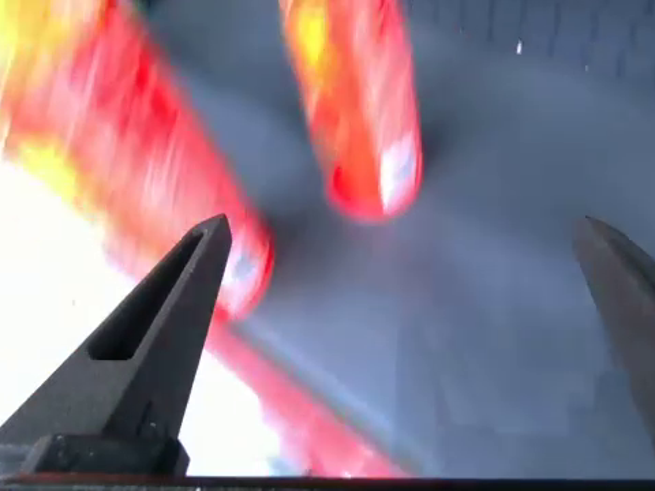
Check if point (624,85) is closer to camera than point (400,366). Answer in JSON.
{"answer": false}

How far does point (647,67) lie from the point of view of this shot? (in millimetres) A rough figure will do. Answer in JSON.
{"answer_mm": 283}

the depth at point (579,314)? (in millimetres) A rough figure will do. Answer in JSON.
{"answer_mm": 214}

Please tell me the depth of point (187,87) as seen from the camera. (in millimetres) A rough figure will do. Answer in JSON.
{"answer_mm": 381}

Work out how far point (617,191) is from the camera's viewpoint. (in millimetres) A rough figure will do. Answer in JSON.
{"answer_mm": 247}

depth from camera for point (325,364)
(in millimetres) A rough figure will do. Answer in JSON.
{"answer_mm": 227}

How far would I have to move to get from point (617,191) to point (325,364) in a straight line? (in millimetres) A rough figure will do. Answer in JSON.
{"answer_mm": 192}

